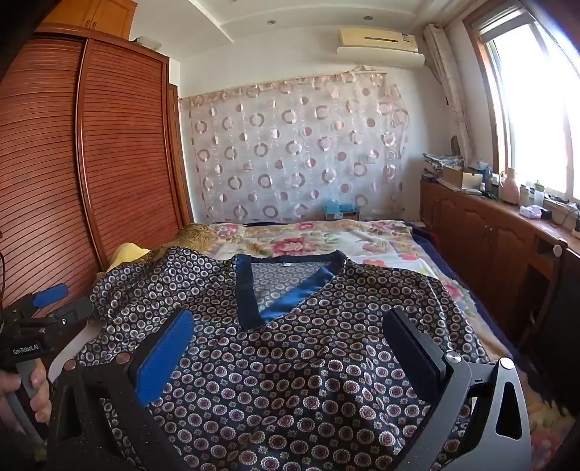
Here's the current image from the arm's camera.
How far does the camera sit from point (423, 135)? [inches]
Looks like 67.5 in.
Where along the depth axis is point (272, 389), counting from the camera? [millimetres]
About 202 mm.
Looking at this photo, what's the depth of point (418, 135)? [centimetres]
172.5 cm from the camera.
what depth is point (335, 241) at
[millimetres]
1237 mm, roughly.
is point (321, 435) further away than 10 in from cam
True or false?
false
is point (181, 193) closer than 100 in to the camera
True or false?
true
